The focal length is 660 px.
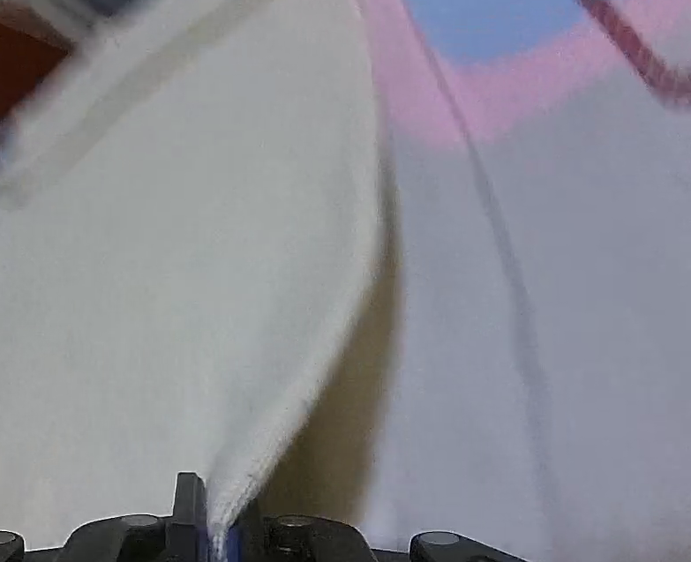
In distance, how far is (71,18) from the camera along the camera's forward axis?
4.689 ft

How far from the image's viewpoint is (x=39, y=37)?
4.679 ft

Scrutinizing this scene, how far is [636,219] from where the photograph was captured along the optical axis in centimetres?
17.4

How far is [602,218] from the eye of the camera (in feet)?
0.594

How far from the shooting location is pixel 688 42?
187 millimetres

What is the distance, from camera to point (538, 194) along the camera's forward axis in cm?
19.9

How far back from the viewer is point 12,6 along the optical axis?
1.374m
